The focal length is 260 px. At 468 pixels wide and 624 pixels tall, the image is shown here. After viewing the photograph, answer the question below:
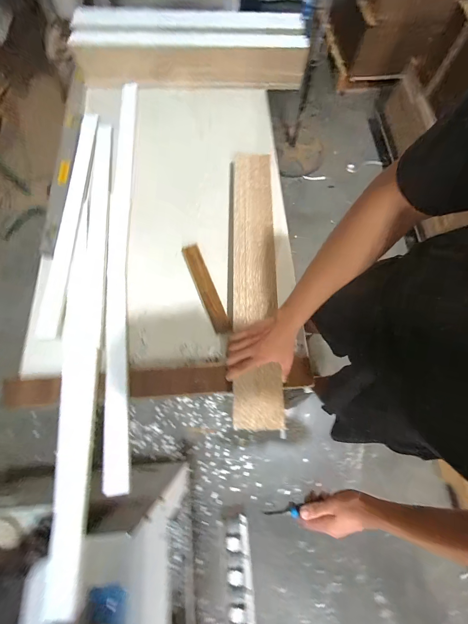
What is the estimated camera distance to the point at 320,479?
49.49 inches

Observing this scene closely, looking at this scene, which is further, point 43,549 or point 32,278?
point 32,278

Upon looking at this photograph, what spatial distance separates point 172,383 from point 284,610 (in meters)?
1.30

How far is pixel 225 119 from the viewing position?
3.394 feet

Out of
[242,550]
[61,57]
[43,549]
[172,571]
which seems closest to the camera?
[242,550]

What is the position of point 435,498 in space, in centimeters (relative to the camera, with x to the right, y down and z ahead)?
(87.4, 81.0, 114.4)

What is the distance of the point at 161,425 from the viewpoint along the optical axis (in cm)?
134.2

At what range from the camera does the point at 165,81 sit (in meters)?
0.92

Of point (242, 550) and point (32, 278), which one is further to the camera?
point (32, 278)

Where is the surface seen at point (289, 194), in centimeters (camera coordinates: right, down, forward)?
(37.7, -79.0, 177.7)

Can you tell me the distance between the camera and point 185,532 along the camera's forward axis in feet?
3.58

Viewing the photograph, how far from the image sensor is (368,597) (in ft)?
3.77

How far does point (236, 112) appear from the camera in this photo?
1021mm

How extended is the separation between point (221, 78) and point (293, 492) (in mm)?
1747

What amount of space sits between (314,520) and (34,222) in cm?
204.6

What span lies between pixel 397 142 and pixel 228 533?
84.97 inches

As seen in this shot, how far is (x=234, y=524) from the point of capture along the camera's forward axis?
1.627ft

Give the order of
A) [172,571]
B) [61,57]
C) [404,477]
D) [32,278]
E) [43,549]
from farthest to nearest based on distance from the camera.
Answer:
[61,57]
[32,278]
[404,477]
[172,571]
[43,549]

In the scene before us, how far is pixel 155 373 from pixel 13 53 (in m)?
2.25

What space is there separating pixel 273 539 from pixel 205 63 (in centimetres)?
191.7

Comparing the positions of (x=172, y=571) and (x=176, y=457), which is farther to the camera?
(x=176, y=457)

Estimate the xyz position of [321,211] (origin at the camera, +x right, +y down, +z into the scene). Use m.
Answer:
(0.586, -0.672, 1.760)

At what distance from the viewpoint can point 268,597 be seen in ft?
3.77
